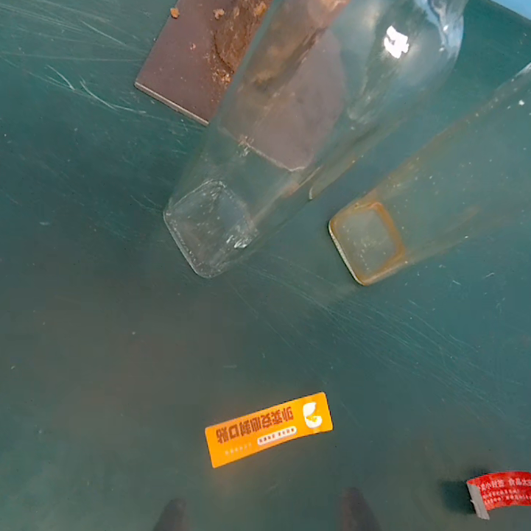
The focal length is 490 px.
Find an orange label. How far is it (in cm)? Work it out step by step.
Position in the image: (252, 433)
Edge pixels: (208, 448), (328, 410)
Apparent span = sqrt((328 - 208)^2 + (448 - 410)^2) = 126 px
Real span ≈ 7.7 cm
Depth = focal length * real span / apparent span = 490 * 7.7 / 126 = 29.9 cm
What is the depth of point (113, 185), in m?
0.303
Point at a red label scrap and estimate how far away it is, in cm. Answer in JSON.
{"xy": [502, 488], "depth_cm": 33.3}
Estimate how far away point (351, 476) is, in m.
0.304
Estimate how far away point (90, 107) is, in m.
0.313
